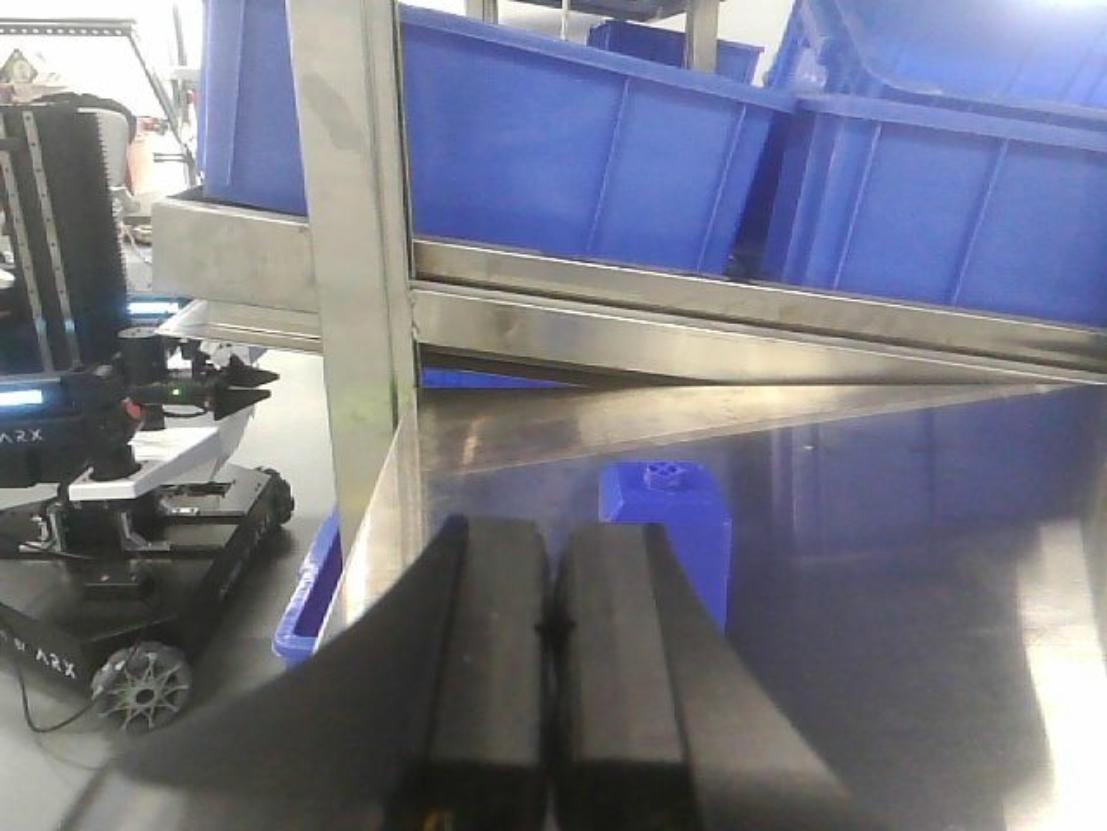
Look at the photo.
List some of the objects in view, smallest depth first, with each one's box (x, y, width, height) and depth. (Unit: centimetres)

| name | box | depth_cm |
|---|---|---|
| blue box | [598, 461, 135, 167] | 31.5 |
| blue box | [422, 369, 142, 21] | 64.2 |
| large blue plastic bin | [197, 0, 109, 215] | 65.5 |
| large blue plastic bin | [763, 95, 344, 230] | 65.9 |
| blue box | [202, 0, 590, 274] | 68.4 |
| large blue plastic bin | [766, 0, 341, 118] | 86.1 |
| blue box | [273, 511, 69, 157] | 87.2 |
| black mobile robot | [0, 104, 294, 628] | 178.4 |

